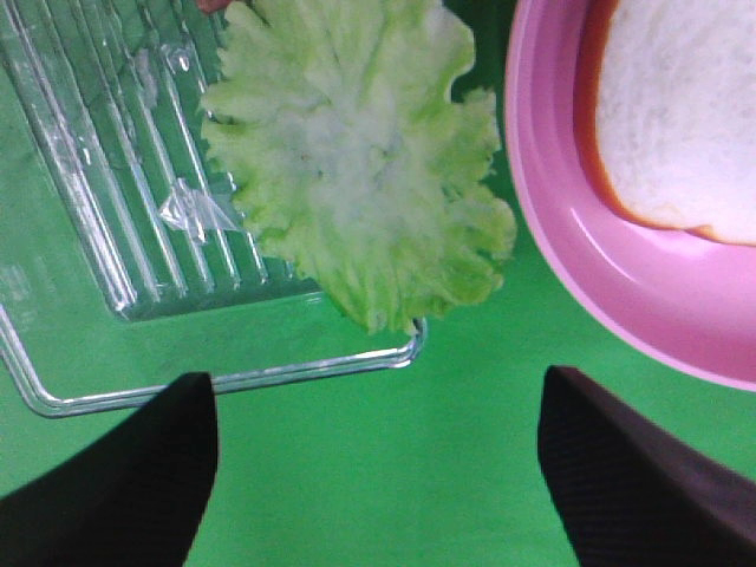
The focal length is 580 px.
the pink plate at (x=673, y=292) fingertip range ... 5.3 in.
pre-approach fingertip alignment for the pale green lettuce leaf ... 0.2 in left, 1.6 in up.
